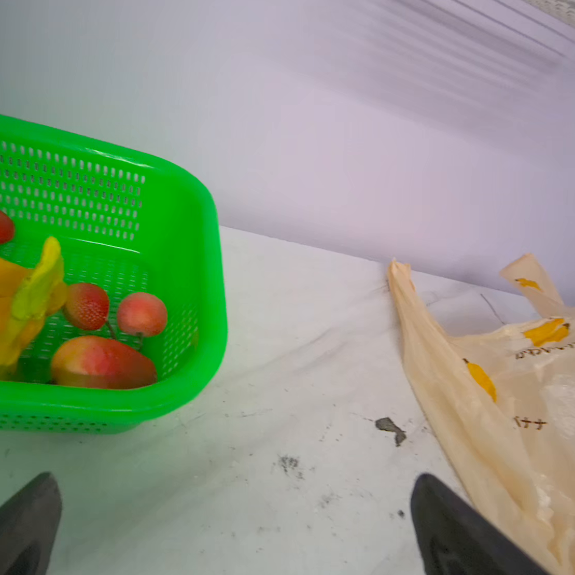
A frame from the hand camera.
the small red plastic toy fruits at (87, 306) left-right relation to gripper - left
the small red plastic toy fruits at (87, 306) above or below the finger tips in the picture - above
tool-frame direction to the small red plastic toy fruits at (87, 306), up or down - down
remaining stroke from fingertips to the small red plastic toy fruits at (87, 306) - 19 cm
